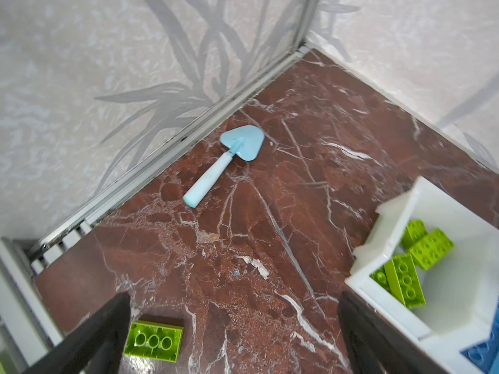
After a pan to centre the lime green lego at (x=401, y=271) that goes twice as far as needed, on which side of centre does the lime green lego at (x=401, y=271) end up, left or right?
left

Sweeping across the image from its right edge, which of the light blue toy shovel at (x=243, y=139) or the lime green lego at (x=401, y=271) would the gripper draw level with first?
the lime green lego

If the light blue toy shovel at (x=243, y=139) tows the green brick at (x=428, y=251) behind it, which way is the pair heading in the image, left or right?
left

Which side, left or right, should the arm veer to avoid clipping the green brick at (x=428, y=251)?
left

